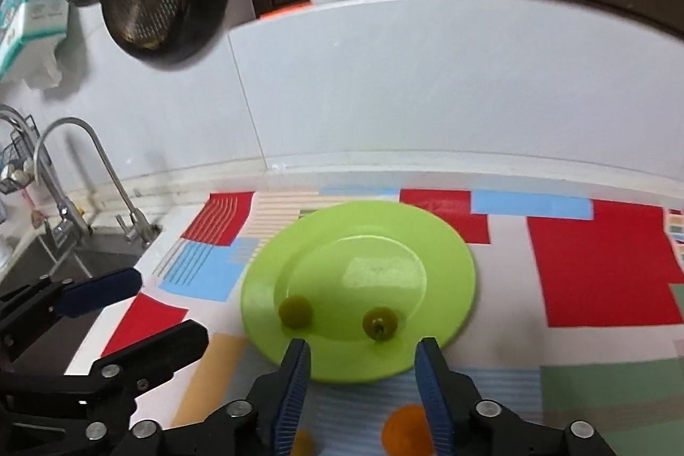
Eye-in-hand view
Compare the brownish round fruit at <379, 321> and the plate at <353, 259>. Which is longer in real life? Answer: The plate.
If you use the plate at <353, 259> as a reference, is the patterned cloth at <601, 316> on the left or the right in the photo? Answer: Right.
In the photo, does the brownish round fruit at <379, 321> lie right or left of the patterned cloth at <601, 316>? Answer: Left.
